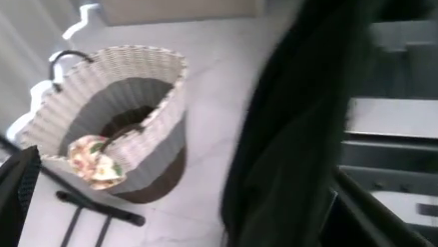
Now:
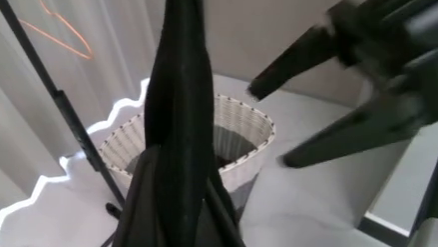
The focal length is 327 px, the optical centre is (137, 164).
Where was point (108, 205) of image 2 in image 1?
[58, 193]
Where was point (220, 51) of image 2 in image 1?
[115, 0]
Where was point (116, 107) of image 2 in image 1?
[35, 94]
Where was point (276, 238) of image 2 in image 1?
[224, 164]
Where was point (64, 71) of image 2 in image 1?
out of view
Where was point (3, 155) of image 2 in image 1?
out of view
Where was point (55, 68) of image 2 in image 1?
out of view
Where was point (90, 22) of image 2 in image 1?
out of view
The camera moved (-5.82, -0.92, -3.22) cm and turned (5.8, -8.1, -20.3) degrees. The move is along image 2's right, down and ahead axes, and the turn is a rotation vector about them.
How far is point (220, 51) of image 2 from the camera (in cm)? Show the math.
Match in image 1: (115, 0)
Lens distortion: small
Without the rotation = (115, 0) rotated by (-5.8, 8.1, 20.3) degrees = (211, 48)
Shift in x = 211 - 220 = -9 px, too small to triangulate
Depth by eye ≈ 175.1 cm
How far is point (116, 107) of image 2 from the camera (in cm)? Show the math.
Match in image 1: (35, 94)
Lens distortion: small
Without the rotation = (35, 94) rotated by (-5.8, 8.1, 20.3) degrees = (108, 107)
Shift in x = 108 - 116 = -8 px, too small to triangulate
Depth by eye ≈ 172.0 cm
